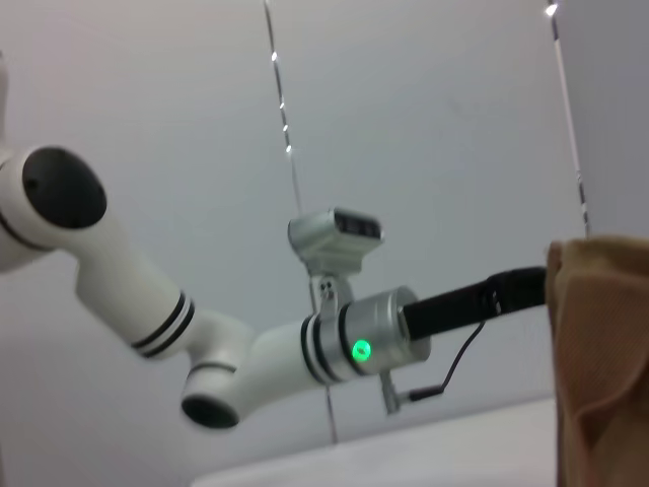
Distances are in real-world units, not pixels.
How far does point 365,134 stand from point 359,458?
0.431m

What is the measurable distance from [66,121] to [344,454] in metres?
0.568

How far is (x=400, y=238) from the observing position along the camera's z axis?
0.859m

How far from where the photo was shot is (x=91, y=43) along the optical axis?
817 millimetres

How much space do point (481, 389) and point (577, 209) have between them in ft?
0.956

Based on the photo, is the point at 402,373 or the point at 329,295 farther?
the point at 402,373

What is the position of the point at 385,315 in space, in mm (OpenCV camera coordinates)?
(42, 55, 478)

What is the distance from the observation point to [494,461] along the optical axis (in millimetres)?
714

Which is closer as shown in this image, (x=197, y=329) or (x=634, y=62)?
(x=197, y=329)

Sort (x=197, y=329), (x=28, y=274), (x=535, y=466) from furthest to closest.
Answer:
(x=28, y=274) > (x=535, y=466) > (x=197, y=329)

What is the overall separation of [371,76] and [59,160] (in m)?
0.508

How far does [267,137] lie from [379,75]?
0.589 ft

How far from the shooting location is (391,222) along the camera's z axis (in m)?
0.858

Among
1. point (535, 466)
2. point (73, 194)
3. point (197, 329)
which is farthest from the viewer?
point (535, 466)

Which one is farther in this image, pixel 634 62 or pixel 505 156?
pixel 505 156

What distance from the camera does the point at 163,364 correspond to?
808 mm

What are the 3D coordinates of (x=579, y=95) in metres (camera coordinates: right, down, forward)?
(0.340, -0.205, 0.851)

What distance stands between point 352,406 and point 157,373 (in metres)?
0.263

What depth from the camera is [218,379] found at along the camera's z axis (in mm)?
531

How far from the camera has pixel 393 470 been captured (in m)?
0.731

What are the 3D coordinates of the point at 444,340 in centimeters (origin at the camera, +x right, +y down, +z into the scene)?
(15.8, 13.3, 85.9)

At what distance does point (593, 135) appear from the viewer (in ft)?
2.739

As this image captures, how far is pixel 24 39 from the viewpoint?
2.647 feet
